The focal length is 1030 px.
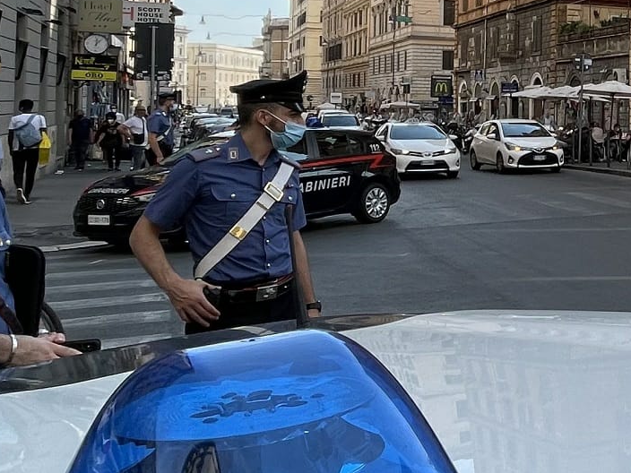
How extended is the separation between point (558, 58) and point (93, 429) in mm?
52812

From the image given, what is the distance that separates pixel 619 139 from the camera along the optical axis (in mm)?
35991

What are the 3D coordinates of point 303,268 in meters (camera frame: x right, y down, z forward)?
(-0.05, 0.14, 4.52)

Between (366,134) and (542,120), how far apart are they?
33.8 m

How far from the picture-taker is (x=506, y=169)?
2955 centimetres

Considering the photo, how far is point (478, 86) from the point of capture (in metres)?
60.9

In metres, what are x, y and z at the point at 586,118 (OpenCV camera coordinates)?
(11.01, -4.78, 41.51)

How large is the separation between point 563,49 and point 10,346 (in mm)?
50901

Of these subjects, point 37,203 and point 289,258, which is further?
point 37,203

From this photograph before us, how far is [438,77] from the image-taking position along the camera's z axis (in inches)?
3121

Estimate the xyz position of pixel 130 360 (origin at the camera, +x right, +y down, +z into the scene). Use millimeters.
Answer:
(-449, 303, 2513)

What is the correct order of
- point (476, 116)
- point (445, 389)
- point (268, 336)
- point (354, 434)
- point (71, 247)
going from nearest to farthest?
1. point (354, 434)
2. point (268, 336)
3. point (445, 389)
4. point (71, 247)
5. point (476, 116)

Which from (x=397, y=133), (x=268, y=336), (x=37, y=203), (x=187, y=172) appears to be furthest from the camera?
(x=397, y=133)

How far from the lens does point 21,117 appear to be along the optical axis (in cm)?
2005

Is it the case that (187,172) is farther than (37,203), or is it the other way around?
(37,203)

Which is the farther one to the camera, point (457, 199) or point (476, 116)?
point (476, 116)

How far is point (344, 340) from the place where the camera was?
1237mm

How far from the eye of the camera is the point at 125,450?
1.06m

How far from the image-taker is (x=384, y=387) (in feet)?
3.81

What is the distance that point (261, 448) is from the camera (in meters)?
1.01

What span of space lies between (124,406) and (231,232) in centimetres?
318

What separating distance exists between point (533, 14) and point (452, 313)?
178 ft

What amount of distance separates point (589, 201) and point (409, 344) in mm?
18587
